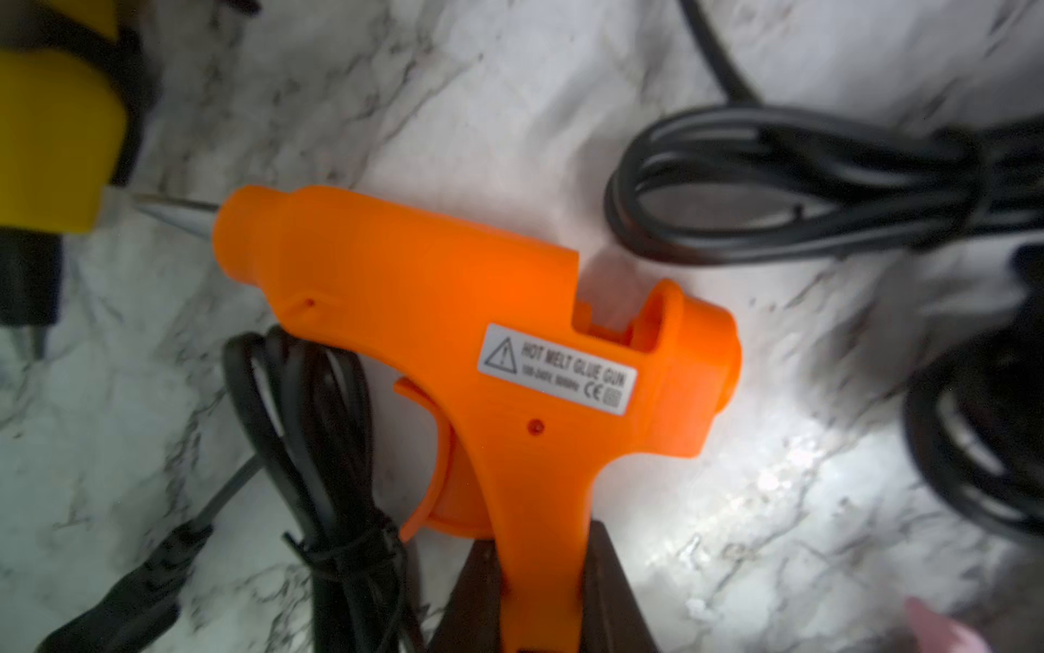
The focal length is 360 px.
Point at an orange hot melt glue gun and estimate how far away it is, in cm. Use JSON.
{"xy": [545, 393], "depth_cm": 6.8}
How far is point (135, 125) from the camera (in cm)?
8.6
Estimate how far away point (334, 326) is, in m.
0.072
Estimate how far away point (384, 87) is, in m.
0.078
